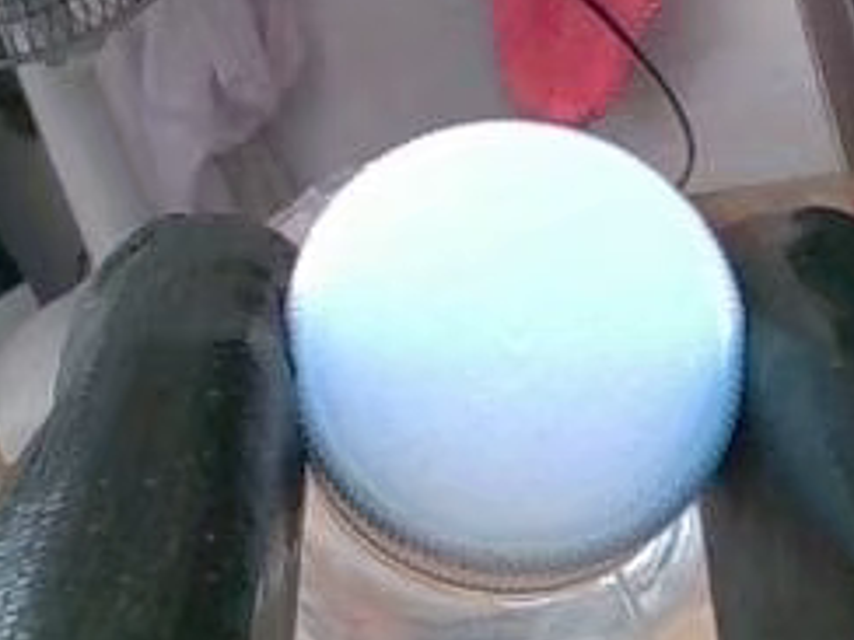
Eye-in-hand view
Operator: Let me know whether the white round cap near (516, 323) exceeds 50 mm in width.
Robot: No.
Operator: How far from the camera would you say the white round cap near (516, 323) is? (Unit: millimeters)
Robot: 87
